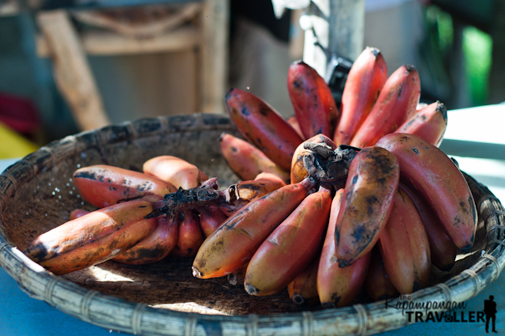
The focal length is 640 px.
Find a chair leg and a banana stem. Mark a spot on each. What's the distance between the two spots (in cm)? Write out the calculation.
Chair leg: at (72, 70), depth: about 151.3 cm
Banana stem: at (329, 163), depth: about 58.3 cm
Offset across the image: about 54.8 cm
Depth offset = 151.3 - 58.3 = 93.0 cm
Total distance = sqrt(offset across the image^2 + depth offset^2) = sqrt(54.8^2 + 93.0^2) = 107.9 cm
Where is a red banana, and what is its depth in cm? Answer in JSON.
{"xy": [91, 237], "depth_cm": 58.7}
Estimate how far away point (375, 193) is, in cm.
52.2
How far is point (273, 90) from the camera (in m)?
1.902
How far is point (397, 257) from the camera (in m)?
0.549
